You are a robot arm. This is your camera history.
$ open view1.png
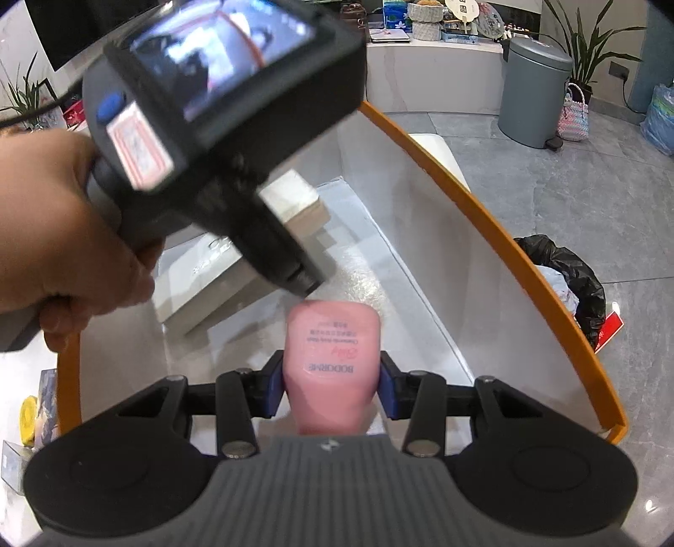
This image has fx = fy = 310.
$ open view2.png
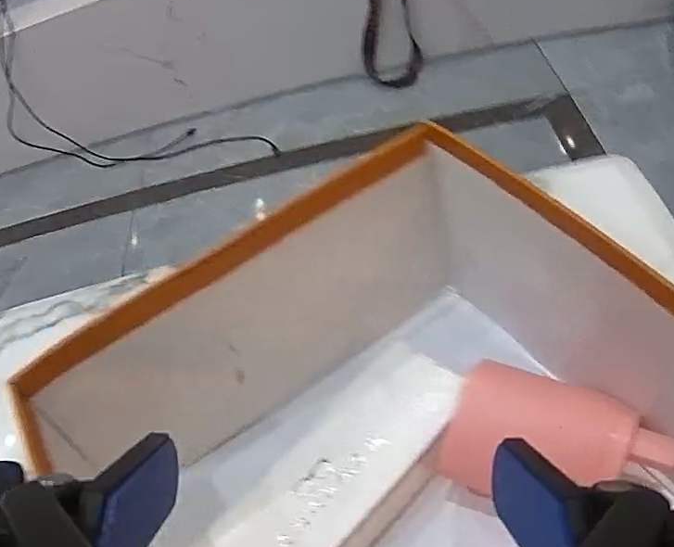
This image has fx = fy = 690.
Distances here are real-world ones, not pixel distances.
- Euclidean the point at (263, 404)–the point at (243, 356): 0.04m.
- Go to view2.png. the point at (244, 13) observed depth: 1.19m.
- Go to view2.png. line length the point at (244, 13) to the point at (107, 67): 0.28m.
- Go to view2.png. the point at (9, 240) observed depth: 1.22m.
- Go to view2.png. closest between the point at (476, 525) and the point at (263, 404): The point at (476, 525).
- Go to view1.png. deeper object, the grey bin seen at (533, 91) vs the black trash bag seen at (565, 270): The grey bin.
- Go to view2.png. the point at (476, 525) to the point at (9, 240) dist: 1.17m.
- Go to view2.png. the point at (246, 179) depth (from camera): 1.16m.
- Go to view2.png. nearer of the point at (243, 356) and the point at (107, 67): The point at (243, 356).
